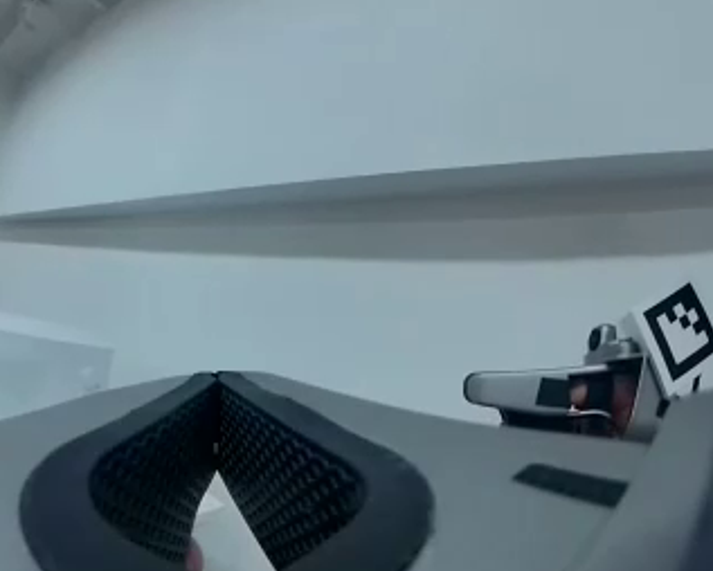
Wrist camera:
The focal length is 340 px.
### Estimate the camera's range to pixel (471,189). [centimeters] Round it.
82 centimeters

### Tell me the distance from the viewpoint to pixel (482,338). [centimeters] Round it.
81 centimeters

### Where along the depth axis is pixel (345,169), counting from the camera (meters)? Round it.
0.77 meters

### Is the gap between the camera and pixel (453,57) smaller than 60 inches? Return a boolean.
true

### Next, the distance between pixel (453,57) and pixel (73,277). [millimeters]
1693 millimeters

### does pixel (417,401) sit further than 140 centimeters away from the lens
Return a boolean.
false

